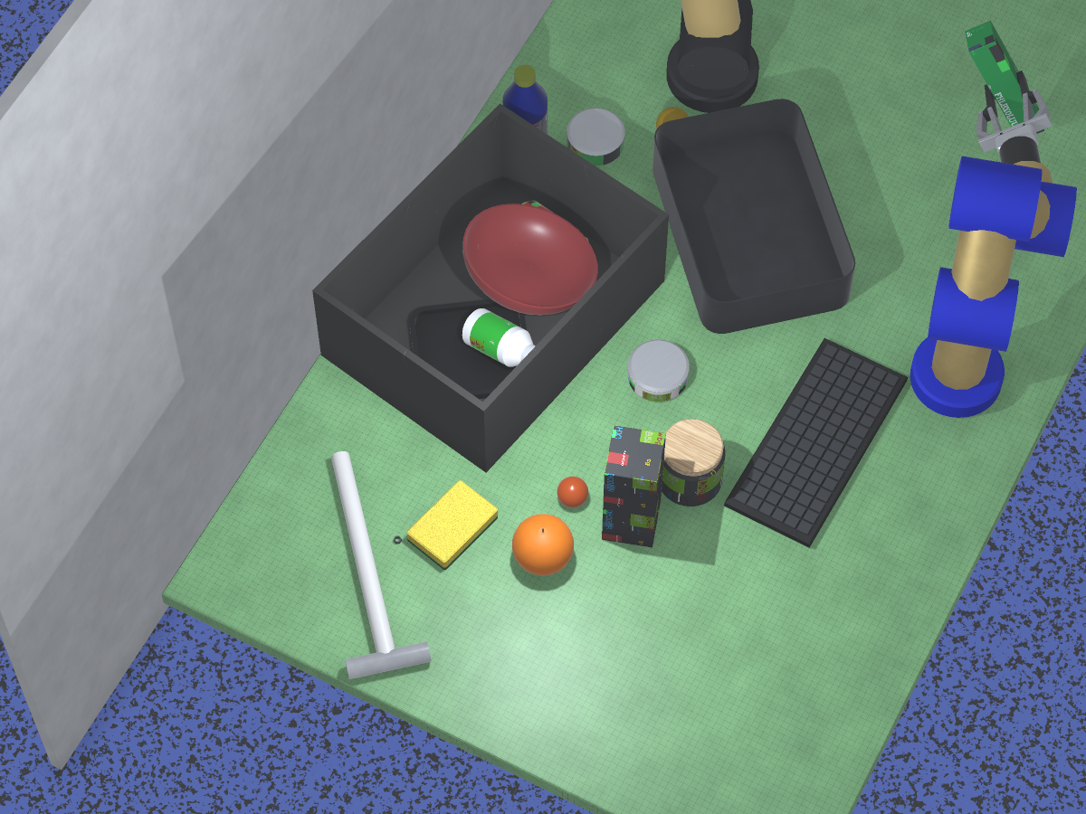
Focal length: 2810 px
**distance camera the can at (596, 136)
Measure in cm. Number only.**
408

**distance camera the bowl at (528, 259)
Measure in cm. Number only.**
392

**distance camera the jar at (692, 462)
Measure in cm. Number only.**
374

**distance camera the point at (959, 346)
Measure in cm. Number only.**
378

